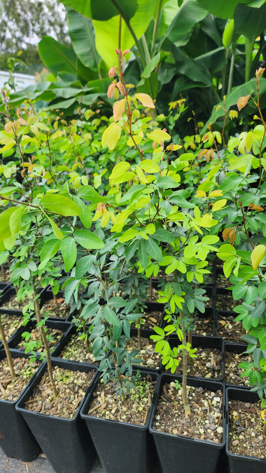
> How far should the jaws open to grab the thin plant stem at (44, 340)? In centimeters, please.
0.8 cm.
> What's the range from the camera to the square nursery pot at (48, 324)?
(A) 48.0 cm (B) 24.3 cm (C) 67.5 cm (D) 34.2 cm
(C) 67.5 cm
